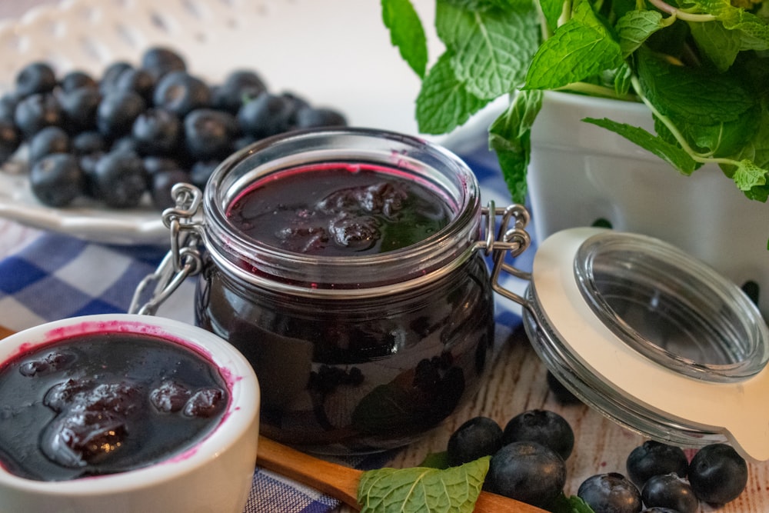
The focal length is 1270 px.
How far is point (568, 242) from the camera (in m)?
0.39
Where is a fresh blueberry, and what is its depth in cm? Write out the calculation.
Position in the image: (541, 431)
Opposite edges: (507, 424), (574, 438)
Apparent size = √((574 - 507)² + (438 - 424)²) = 68 px
Physical size ≈ 1.9 cm
Distance = focal length · physical size / apparent size = 1270 · 1.9 / 68 = 35.5 cm
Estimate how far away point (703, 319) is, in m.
0.39
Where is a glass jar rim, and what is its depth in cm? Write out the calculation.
Position in the image: (344, 268)
Opposite edges: (205, 218), (480, 208)
Apparent size = √((480 - 205)² + (218 - 208)²) = 275 px
Physical size ≈ 7.5 cm
Distance = focal length · physical size / apparent size = 1270 · 7.5 / 275 = 34.6 cm
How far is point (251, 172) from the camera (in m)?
0.38
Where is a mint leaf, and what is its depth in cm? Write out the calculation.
Position in the image: (691, 91)
Opposite edges: (637, 73), (748, 108)
Apparent size = √((748 - 637)² + (108 - 73)²) = 116 px
Physical size ≈ 3.4 cm
Distance = focal length · physical size / apparent size = 1270 · 3.4 / 116 = 37.2 cm
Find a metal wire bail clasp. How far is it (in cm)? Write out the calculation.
Position in the image: (178, 252)
Opposite edges: (150, 314), (198, 189)
Apparent size = √((198 - 150)² + (314 - 189)²) = 134 px
Physical size ≈ 3.9 cm
Distance = focal length · physical size / apparent size = 1270 · 3.9 / 134 = 37.0 cm
